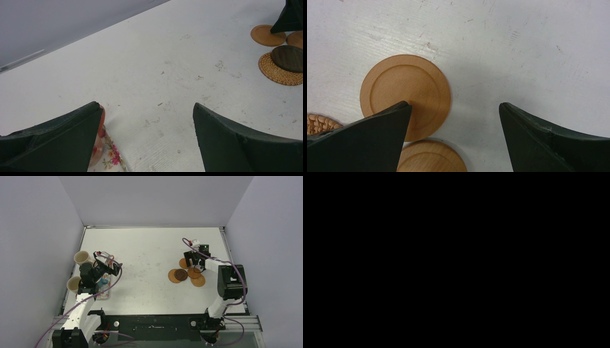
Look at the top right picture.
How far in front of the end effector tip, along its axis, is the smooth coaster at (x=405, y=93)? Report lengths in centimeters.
Approximately 1.4 cm.

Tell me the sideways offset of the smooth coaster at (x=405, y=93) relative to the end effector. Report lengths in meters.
Left 0.050 m.

